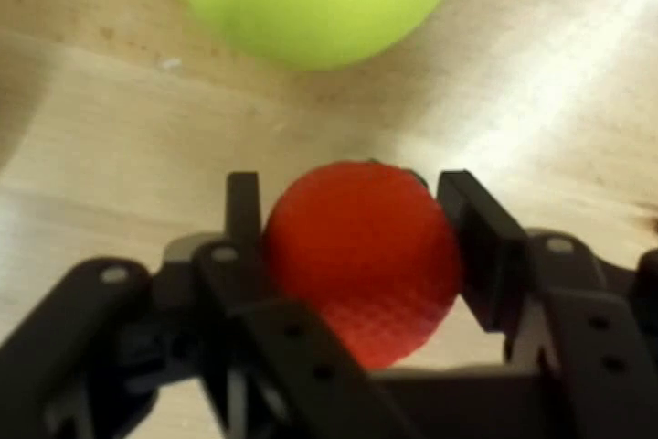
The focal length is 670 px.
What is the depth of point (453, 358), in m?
0.217
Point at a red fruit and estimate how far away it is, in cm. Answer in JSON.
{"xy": [358, 238], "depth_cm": 13.2}
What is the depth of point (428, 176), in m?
0.189
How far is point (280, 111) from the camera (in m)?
0.179
